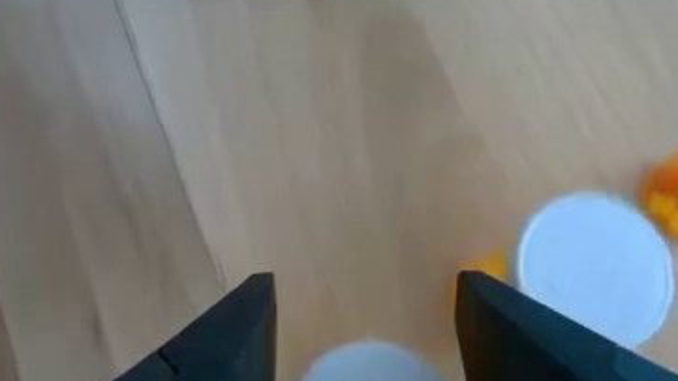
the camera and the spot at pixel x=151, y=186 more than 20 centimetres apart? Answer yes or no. yes
